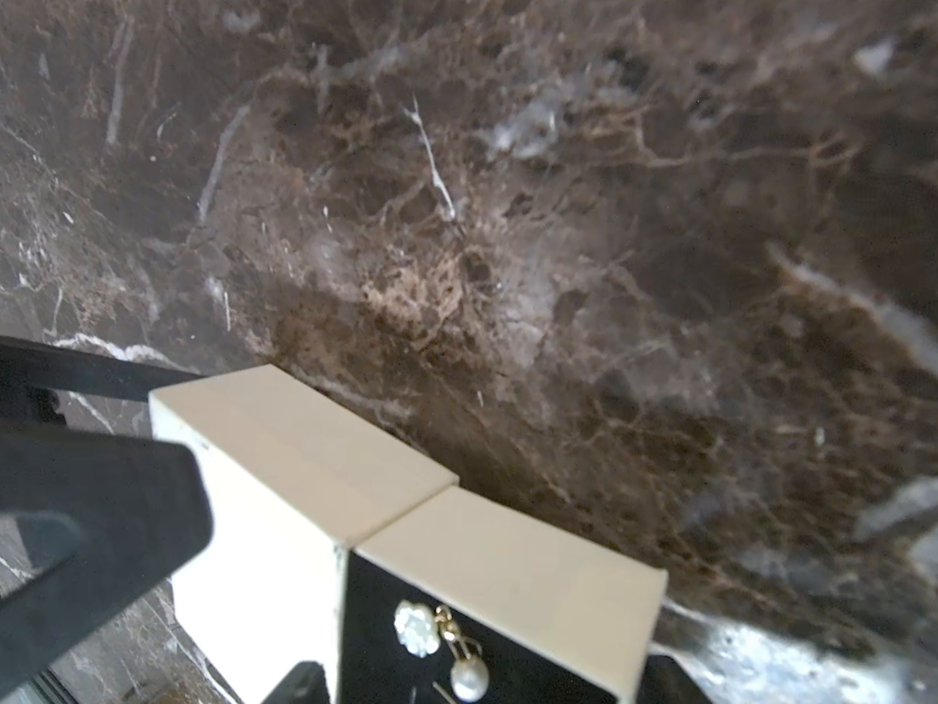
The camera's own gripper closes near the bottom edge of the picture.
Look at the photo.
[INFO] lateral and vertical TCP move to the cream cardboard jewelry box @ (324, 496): 36 millimetres to the left, then 24 millimetres up.
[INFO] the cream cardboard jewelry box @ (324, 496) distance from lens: 106 millimetres.
